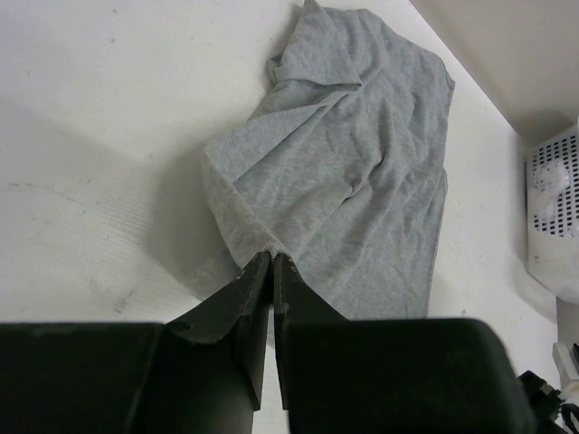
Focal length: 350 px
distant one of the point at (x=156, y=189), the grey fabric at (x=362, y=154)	the grey fabric at (x=362, y=154)
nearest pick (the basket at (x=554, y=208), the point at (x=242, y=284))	the point at (x=242, y=284)
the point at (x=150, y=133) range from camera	25.9 cm
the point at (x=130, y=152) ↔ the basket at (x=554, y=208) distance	72.1 cm
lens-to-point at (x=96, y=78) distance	24.2 cm
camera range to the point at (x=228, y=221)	23.8 cm
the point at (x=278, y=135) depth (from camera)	31.4 cm
